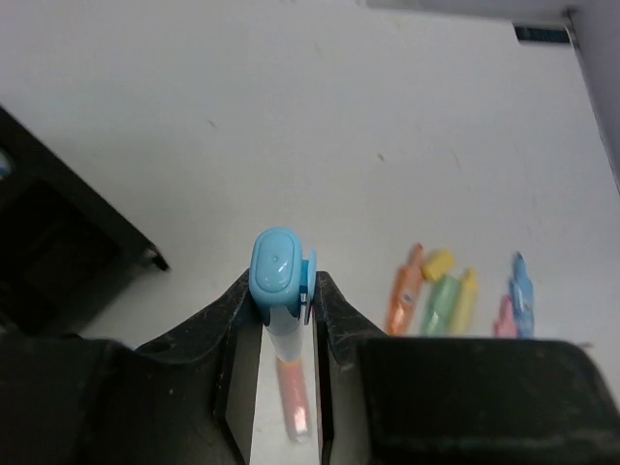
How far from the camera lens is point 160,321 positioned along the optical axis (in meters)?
0.377

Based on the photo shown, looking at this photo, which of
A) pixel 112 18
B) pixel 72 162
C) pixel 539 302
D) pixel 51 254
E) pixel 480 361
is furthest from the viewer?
pixel 539 302

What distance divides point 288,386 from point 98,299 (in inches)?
8.12

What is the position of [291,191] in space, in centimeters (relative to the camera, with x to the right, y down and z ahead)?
(-1.4, -5.2, 44.2)

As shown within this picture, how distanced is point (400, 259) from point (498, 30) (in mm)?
422

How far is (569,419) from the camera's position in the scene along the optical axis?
0.099 feet

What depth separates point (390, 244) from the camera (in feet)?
1.504

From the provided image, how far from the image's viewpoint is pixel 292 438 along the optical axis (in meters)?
0.383

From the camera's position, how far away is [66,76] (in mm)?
407

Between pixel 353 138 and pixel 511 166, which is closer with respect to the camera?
pixel 353 138

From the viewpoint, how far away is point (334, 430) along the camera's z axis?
0.227 feet

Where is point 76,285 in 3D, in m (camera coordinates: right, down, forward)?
(-0.209, 0.045, 0.347)

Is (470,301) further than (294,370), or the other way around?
(470,301)

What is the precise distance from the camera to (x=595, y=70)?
2.112ft

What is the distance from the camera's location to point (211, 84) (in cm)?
44.8

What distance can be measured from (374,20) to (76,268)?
49.3 centimetres

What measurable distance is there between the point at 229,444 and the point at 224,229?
0.338 metres

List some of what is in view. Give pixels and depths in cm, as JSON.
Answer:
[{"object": "blue highlighter", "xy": [279, 271], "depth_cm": 11.5}]
